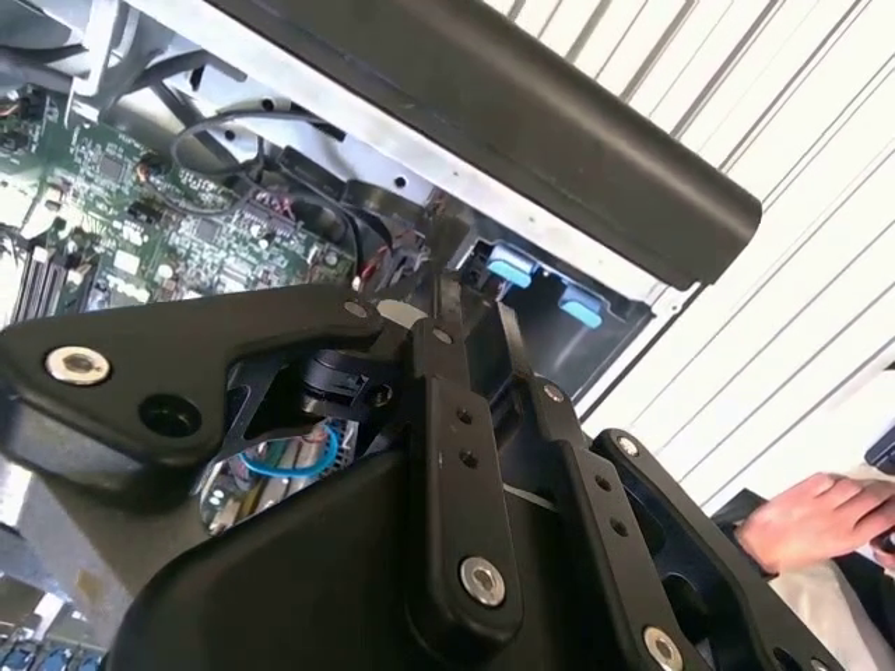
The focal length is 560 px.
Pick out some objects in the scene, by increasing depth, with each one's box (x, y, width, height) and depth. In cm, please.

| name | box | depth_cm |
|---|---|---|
| black cable | [127, 50, 86, 44] | 19.9 |
| blue cable | [239, 425, 101, 53] | 29.9 |
| black cable | [169, 110, 155, 68] | 31.2 |
| green circuit board | [0, 98, 352, 211] | 31.6 |
| black cable | [141, 175, 116, 42] | 31.8 |

